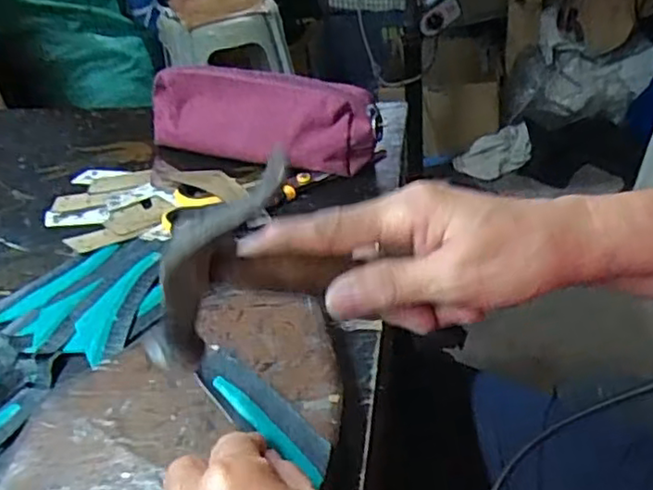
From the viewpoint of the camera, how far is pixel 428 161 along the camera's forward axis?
1.897 m

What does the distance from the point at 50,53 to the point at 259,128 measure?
1.488 meters

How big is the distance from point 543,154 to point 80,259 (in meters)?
1.556

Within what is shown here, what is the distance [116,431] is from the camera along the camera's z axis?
0.364 meters

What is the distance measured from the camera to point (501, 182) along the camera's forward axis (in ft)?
6.057

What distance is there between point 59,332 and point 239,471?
0.250 m

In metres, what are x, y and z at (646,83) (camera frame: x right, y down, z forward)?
(0.874, -0.437, 1.788)

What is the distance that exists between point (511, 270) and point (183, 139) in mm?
421

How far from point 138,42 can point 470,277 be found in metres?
1.816

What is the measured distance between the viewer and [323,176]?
1.906 feet

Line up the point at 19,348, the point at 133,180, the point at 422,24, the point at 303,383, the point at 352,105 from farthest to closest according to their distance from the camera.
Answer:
the point at 422,24 → the point at 133,180 → the point at 352,105 → the point at 19,348 → the point at 303,383

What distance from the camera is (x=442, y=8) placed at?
1.359 metres

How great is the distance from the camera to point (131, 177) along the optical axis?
0.618 meters

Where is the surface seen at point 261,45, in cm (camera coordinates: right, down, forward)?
(-15.1, -47.0, 159.4)

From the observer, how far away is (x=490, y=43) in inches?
80.02

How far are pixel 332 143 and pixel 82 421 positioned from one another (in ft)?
1.003

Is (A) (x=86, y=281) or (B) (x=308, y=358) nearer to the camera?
(B) (x=308, y=358)

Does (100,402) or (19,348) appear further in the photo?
(19,348)

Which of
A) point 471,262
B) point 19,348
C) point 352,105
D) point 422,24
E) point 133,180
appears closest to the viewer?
point 471,262

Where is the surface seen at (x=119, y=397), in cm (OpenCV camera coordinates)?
(-12.0, 8.9, 38.4)

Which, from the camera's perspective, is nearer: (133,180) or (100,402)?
(100,402)

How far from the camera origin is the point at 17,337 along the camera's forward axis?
0.452 meters

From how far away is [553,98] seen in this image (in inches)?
73.54
